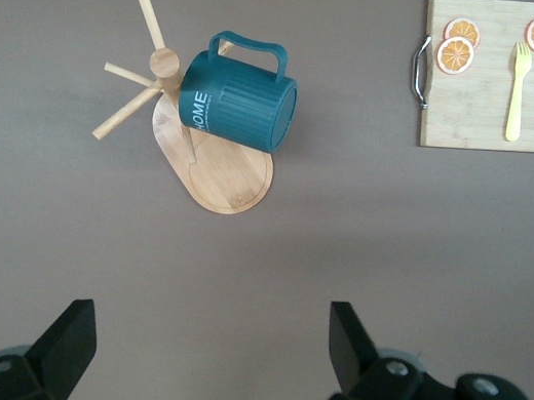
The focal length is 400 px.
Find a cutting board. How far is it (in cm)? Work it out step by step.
Location: (465, 114)
Edge pixels: (491, 148), (499, 0)
Apparent size = √((499 − 491)² + (148 − 0)²) = 148 px
Actual size ≈ 23.7 cm
Depth = focal length × actual size ÷ apparent size = 400 × 23.7 ÷ 148 = 64.1 cm
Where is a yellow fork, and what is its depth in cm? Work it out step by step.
Location: (523, 60)
Edge pixels: (513, 140), (525, 43)
Apparent size = √((525 − 513)² + (140 − 43)²) = 98 px
Actual size ≈ 15.6 cm
Depth = focal length × actual size ÷ apparent size = 400 × 15.6 ÷ 98 = 63.7 cm
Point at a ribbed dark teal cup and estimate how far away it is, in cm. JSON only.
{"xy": [235, 101], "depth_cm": 36.5}
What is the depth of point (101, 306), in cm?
61.5
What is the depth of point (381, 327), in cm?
65.3
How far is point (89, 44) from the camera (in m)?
0.598
